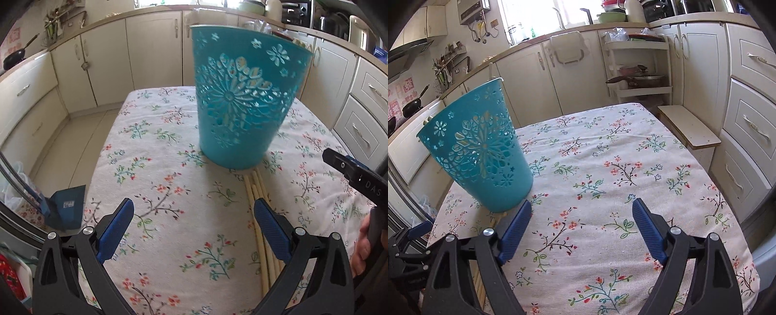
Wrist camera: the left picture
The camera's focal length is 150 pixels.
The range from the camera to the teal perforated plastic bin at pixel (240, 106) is 4.6in.
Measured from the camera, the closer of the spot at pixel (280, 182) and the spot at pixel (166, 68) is the spot at pixel (280, 182).
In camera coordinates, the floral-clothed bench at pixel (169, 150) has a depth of 8.0in.
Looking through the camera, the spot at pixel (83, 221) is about 4.9in away.
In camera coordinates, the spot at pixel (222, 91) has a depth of 4.5in.
